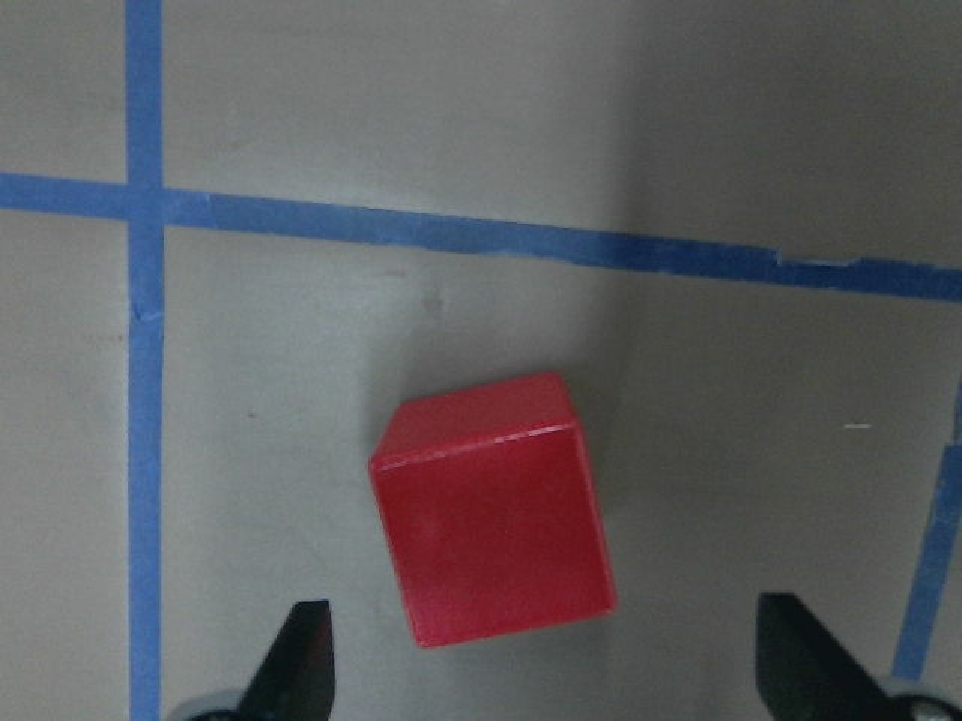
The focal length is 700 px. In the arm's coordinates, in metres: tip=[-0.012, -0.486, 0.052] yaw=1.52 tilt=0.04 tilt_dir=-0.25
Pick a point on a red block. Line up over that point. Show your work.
Red block: at (495, 512)
Going straight down, the gripper lands at: (538, 610)
Offset right in the image ≈ -0.010 m
Offset up in the image ≈ 0.025 m
Image right, in the arm's axes = (cos(yaw), sin(yaw)) = (cos(1.52), sin(1.52)) = (0.051, 0.999)
Image up, in the arm's axes = (-sin(yaw), cos(yaw)) = (-0.999, 0.051)
Move = offset right × image right + offset up × image up = -0.010 × (0.051, 0.999) + 0.025 × (-0.999, 0.051) = (-0.025, -0.009) m
Goal = tip + move = (-0.012, -0.486) + (-0.025, -0.009) = (-0.037, -0.495) m
Distance to move = √((-0.025)² + (-0.009)²) = 0.027 m
Lined up before moving (within 0.02 m)? 0.027 ≥ 0.02, so no
